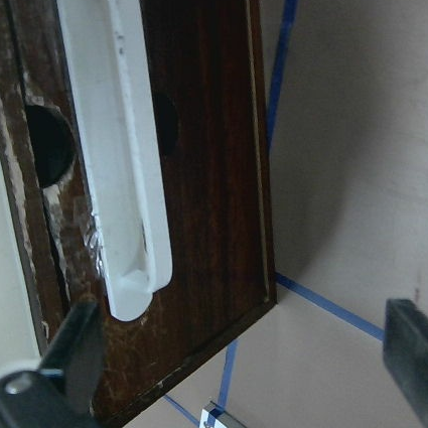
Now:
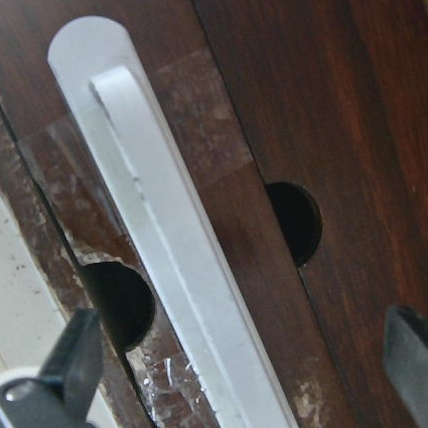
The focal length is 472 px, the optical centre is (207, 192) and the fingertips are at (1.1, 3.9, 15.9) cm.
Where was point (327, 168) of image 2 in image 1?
[187, 95]
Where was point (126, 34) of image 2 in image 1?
out of view
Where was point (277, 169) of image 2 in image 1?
[161, 85]
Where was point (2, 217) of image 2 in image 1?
out of view
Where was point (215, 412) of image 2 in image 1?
[101, 247]
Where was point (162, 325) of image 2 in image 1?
[77, 171]
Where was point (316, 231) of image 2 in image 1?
[176, 136]
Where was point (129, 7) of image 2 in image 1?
out of view
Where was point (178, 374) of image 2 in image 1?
[81, 212]
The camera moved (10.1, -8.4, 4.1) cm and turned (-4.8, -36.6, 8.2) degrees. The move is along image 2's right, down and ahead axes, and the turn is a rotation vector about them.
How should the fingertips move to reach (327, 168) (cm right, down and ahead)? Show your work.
In image 1: (187, 95)
Lens distortion: small
With the camera's turn undone = (187, 95) rotated by (4.8, 36.6, -8.2) degrees = (508, 7)
Disparity in x = 508 - 327 = 181 px
Pixels from centre = 508 - 207 = 301 px
Depth = (focal length · move right - pixels from centre · move ahead) / disparity = (472 · 10.1 - 301 · 4.1) / 181 = (4767.2 - 1234.1) / 181 = 3533.1 / 181 = 19.5 cm
Right of the camera = (x - centre x) · depth / focal length = (327 - 207) · 19.5 / 472 = 5.0 cm
Down from the camera = (y - centre y) · depth / focal length = (168 - 192) · 19.5 / 472 = -1.0 cm
From the fingertips = (right, down, depth) - fingertips = (5.0, -1.0, 19.5) - (1.1, 3.9, 15.9) = (3.9, -4.9, 3.6) cm
Between the fingers? no
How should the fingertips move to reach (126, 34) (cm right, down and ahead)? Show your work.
In image 1: out of view, so can't triangulate
Depth ≈ 16.6 cm
Right of the camera = (x - centre x) · depth / focal length = (126 - 207) · 16.6 / 472 = -2.8 cm
Down from the camera = (y - centre y) · depth / focal length = (34 - 192) · 16.6 / 472 = -5.6 cm
From the fingertips = (right, down, depth) - fingertips = (-2.8, -5.6, 16.6) - (1.1, 3.9, 15.9) = (-3.9, -9.5, 0.7) cm
Between the fingers? no
